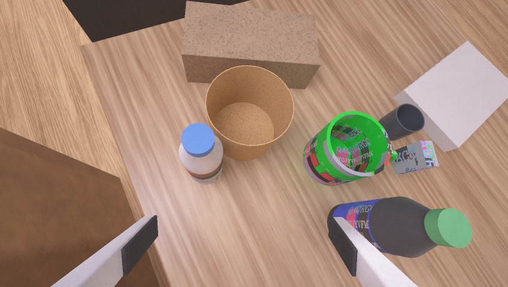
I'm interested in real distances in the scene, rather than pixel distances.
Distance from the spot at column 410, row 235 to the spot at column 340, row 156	17.2cm
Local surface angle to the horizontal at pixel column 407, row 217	64 deg
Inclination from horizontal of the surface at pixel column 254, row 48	0 deg
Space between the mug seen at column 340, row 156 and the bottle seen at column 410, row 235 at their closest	2.7cm
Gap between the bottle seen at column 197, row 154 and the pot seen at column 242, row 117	0.6cm
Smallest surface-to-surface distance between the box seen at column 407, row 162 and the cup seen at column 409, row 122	1.9cm
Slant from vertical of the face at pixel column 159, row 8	0 deg
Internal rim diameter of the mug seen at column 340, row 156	7.6cm
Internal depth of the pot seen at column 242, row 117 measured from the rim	8.9cm
